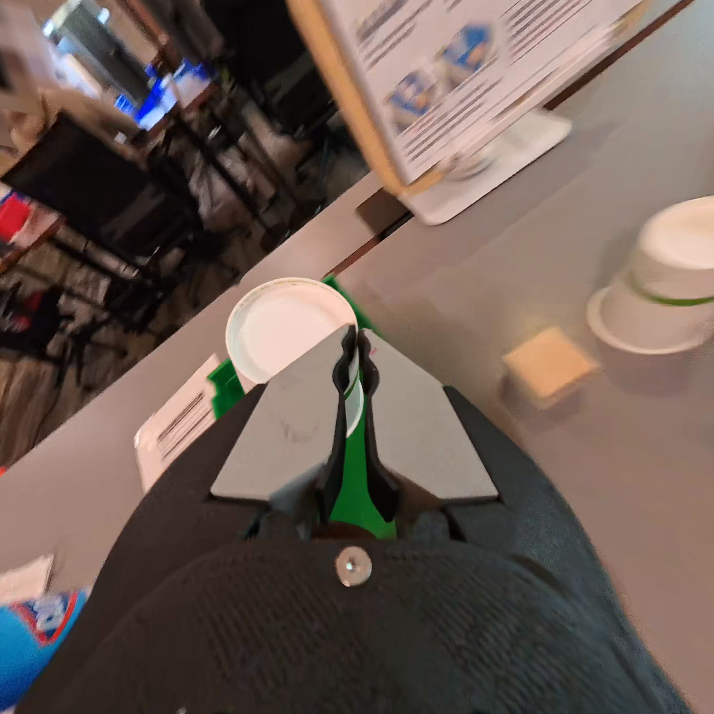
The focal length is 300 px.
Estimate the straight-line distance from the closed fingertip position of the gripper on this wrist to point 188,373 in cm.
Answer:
54.1

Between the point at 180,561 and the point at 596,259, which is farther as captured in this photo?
the point at 596,259

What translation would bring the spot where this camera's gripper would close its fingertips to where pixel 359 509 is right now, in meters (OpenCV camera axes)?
(0.003, 0.188, 0.187)

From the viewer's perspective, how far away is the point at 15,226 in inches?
75.25

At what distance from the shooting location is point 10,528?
631mm

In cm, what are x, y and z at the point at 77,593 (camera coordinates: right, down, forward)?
(-29.6, 25.1, 31.8)

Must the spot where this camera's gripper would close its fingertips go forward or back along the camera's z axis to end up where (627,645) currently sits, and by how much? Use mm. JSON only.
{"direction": "back", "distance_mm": 108}

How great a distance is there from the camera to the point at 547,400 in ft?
0.879

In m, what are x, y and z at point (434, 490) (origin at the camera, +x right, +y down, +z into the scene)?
(0.017, 0.029, 0.066)

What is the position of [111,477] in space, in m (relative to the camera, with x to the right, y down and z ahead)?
(-0.455, 0.223, 0.555)

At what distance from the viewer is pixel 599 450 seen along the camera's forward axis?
0.271m

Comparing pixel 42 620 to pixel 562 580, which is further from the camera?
pixel 42 620

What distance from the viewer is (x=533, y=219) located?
0.391 metres

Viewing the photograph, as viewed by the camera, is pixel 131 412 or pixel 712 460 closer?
pixel 712 460

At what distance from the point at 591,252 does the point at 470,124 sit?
0.647ft

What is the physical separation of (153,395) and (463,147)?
666 mm

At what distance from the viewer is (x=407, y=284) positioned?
1.441ft

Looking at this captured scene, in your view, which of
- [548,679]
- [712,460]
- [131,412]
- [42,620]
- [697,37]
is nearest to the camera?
[548,679]

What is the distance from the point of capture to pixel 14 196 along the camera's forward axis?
6.521ft

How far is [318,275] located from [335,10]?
31.6cm

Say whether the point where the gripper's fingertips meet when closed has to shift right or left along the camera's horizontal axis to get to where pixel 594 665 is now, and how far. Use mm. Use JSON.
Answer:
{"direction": "right", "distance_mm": 32}

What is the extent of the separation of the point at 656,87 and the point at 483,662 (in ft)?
2.108

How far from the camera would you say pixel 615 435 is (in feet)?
0.886

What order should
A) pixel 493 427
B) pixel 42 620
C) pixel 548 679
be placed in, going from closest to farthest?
1. pixel 548 679
2. pixel 493 427
3. pixel 42 620

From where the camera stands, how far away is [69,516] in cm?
56.4

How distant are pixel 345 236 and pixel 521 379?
39.4cm

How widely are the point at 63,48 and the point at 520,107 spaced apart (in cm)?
269.8
